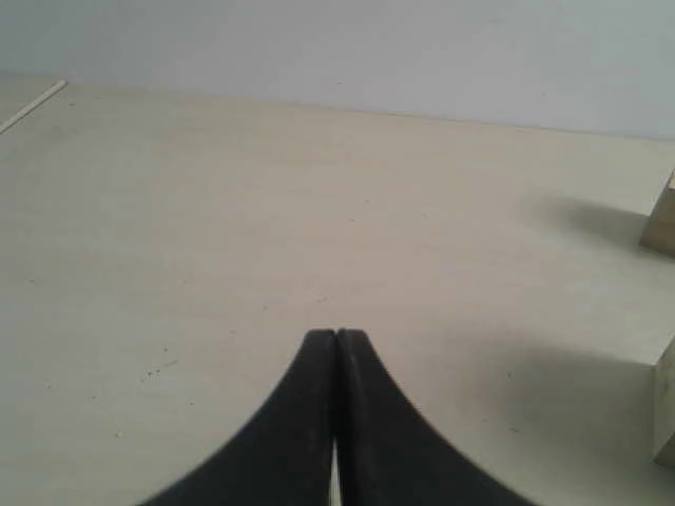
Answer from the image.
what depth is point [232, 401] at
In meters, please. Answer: I'd say 0.306m.
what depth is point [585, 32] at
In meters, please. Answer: I'd say 0.572m.
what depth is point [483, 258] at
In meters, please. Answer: I'd say 0.425m.
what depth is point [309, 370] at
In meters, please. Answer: I'd say 0.094m.
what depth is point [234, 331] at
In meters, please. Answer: I'd say 0.351m.
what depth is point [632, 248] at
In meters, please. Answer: I'd say 0.444m.
